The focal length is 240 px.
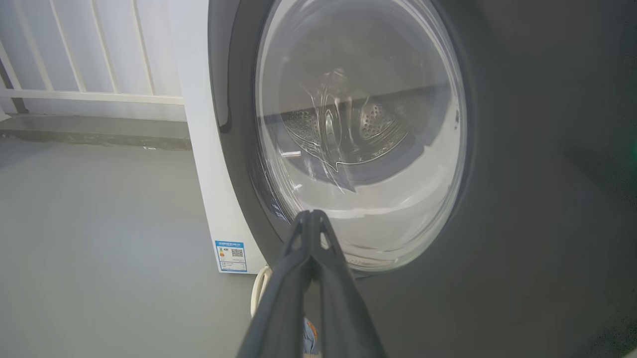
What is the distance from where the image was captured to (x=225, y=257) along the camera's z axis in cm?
58.2

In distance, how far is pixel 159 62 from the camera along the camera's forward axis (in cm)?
100.6

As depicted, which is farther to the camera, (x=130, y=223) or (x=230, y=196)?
(x=130, y=223)

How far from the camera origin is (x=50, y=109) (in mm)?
1110

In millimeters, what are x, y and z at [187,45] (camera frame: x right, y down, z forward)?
(-192, -190, 360)

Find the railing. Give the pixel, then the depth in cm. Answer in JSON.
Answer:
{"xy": [75, 94], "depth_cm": 103.2}

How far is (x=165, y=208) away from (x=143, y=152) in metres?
0.470

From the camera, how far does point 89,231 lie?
703mm

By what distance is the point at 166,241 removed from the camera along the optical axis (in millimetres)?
703

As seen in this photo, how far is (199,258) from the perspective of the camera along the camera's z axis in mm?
662

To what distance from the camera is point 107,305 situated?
52.6cm

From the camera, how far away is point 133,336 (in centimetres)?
47.7

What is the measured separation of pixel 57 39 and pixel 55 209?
2.264ft

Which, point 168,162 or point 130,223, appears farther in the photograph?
point 168,162

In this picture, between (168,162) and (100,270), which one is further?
(168,162)

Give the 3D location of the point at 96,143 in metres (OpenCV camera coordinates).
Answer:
(-1.003, -0.138, 1.095)

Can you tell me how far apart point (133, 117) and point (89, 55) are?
298mm

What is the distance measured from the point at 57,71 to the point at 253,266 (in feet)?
3.937
